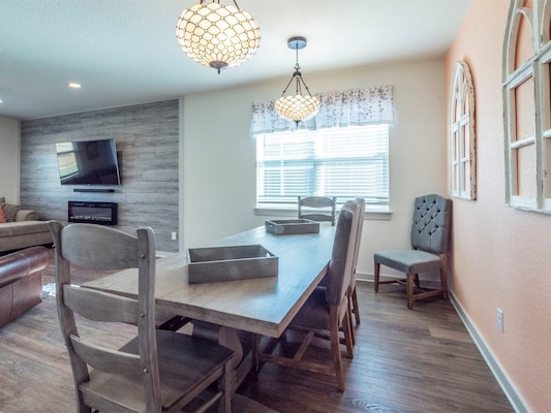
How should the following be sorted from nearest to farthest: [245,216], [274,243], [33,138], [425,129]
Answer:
[274,243] → [425,129] → [245,216] → [33,138]

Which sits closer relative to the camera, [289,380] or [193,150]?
[289,380]

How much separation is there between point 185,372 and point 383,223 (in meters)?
3.05

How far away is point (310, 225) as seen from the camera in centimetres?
253

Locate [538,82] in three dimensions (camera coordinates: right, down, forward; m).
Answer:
(1.09, -0.52, 1.36)

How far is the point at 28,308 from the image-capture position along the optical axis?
8.65 feet

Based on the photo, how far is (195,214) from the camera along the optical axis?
181 inches

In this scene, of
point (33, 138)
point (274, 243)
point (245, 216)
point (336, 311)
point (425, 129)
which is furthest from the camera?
point (33, 138)

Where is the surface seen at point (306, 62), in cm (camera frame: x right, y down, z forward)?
(33, -158, 348)

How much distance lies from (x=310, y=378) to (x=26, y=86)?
16.4 ft

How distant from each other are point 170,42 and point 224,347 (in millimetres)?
2829

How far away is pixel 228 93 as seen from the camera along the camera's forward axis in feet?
14.2

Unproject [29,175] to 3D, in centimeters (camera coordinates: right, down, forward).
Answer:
(-490, -63, 603)

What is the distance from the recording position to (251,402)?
5.31ft

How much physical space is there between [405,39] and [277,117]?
1.61 meters

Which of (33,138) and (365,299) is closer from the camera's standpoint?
(365,299)

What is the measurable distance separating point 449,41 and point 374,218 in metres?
1.88

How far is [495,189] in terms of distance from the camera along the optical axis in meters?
1.95

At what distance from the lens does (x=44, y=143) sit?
5.85m

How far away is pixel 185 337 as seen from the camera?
4.37ft

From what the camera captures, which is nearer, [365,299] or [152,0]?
[152,0]

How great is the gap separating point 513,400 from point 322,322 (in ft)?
3.32

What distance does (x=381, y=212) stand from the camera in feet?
12.1
